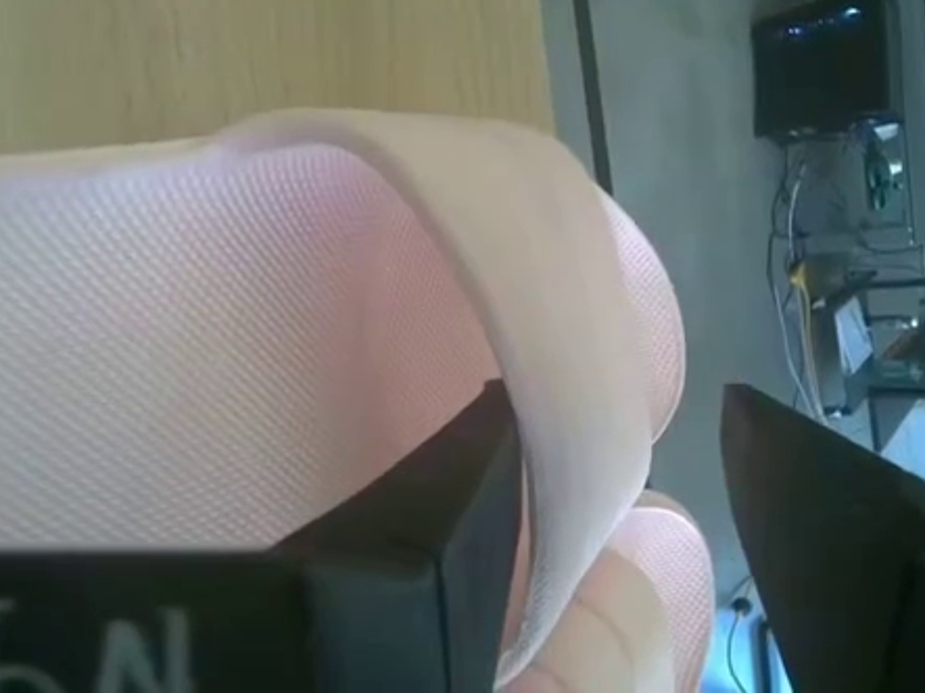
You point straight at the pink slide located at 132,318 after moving 3.3 inches left and 0.5 inches up.
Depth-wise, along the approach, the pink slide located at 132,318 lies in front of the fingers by 0.7 inches.
